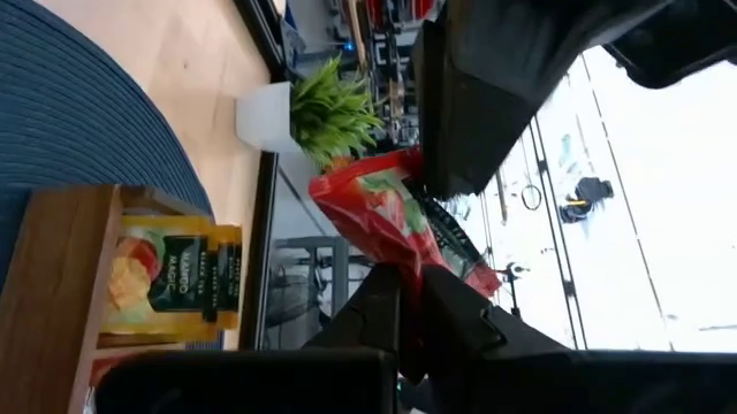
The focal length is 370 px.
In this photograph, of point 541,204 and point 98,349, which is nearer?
point 98,349

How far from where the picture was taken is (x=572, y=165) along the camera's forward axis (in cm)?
362.0

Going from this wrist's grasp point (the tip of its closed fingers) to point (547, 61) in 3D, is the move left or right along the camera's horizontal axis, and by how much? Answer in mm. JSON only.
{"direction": "right", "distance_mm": 40}

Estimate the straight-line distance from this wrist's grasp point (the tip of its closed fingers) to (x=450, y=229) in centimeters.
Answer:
2.7

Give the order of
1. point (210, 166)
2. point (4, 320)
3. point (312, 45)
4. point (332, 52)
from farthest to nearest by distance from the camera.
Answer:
point (312, 45) > point (332, 52) > point (210, 166) > point (4, 320)

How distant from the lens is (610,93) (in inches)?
136.73

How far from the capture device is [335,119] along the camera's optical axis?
41.9cm

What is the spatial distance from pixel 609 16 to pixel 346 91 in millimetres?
341

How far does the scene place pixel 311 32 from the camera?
335.4 centimetres

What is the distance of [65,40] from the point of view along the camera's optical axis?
215mm

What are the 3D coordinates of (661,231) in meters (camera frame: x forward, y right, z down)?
(3.076, 2.420, 0.186)

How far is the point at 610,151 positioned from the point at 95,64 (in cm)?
397.3

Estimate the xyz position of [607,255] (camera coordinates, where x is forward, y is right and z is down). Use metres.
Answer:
(3.316, 2.118, 0.416)

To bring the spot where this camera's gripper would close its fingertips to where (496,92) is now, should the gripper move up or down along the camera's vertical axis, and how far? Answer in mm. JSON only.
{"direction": "up", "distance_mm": 53}

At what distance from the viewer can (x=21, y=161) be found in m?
0.189

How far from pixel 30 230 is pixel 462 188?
211 mm

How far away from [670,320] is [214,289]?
3.725 meters

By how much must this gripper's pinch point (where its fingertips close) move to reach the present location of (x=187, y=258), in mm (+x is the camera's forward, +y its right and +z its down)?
(103, -115, 9)

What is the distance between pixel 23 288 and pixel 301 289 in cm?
196.2

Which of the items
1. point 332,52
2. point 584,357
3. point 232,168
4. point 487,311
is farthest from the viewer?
point 332,52

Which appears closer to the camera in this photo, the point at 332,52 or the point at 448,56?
the point at 448,56

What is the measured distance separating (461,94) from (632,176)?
3942 mm

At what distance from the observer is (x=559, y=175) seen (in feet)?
12.136

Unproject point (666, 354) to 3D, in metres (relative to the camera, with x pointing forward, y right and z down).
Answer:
(0.036, 0.029, 0.014)

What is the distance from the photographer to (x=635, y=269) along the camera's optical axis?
3.141 meters

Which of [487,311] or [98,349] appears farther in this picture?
[98,349]

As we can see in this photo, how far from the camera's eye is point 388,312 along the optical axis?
7.2 cm
